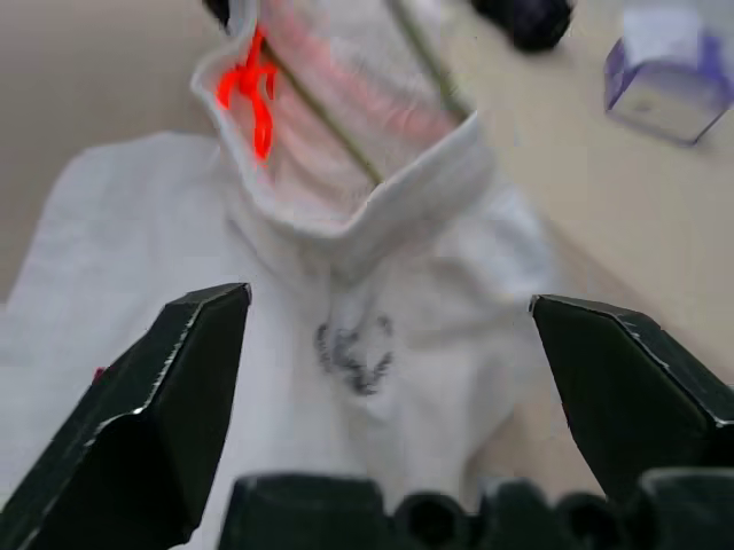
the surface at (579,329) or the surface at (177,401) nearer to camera surface at (177,401)
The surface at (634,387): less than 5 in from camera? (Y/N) Y
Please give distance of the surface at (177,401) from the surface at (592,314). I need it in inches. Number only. 2.8
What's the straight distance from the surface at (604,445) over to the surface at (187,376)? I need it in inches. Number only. 2.7
